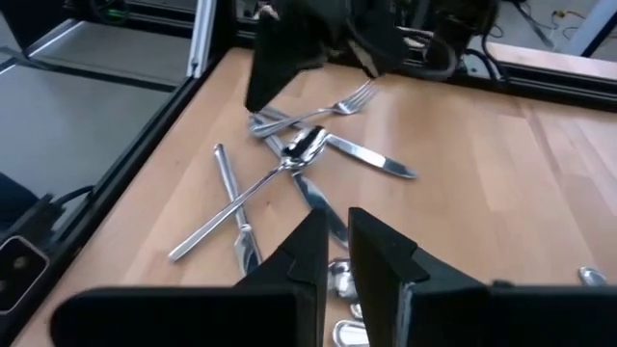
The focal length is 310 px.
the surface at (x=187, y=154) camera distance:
352 millimeters
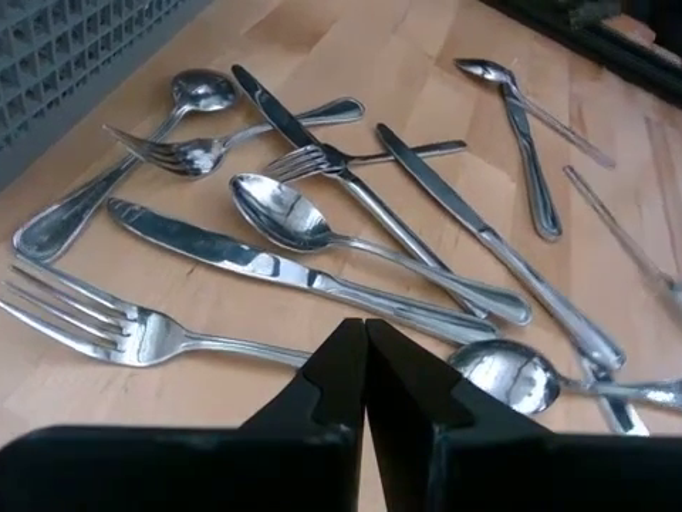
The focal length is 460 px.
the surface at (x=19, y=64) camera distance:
182 millimeters
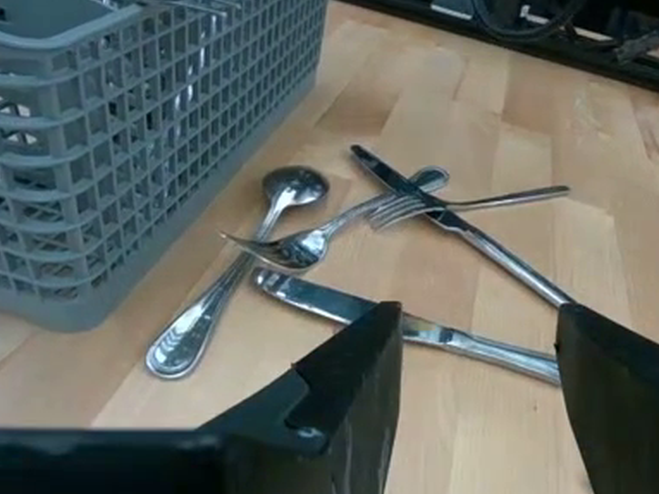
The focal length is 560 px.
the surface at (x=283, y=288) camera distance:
292 millimeters
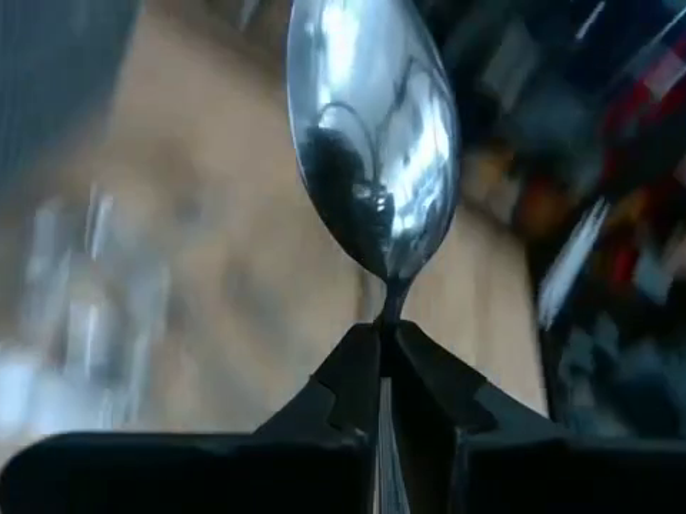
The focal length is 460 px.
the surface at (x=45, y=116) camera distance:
288 millimeters
